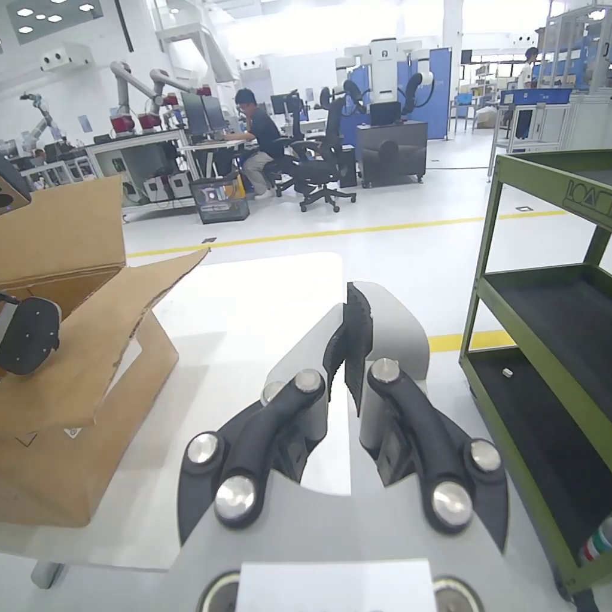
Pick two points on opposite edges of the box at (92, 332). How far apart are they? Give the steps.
Real span ≈ 36.7 cm
Endpoints: (92, 180), (92, 515)
Span in the image = 515 - 180 = 335 px
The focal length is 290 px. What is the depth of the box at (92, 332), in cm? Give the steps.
Depth = focal length × real span / span in the image = 290 × 36.7 / 335 = 31.8 cm
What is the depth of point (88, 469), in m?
0.277
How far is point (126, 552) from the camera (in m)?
0.242
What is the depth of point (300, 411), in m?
0.077
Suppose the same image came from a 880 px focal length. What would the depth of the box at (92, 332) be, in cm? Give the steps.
Depth = focal length × real span / span in the image = 880 × 36.7 / 335 = 96.4 cm
